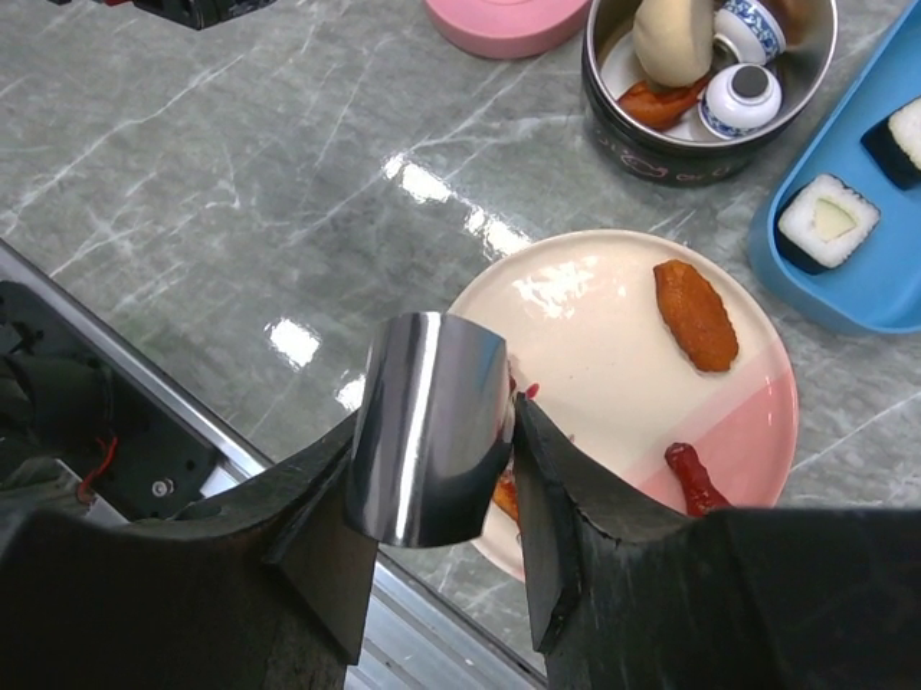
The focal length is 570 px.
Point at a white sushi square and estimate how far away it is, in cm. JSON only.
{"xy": [829, 219], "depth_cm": 29.5}
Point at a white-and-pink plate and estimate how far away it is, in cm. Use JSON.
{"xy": [570, 301], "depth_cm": 33.1}
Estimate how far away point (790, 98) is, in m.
0.29
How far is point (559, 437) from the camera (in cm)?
11.5
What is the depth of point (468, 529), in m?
0.11
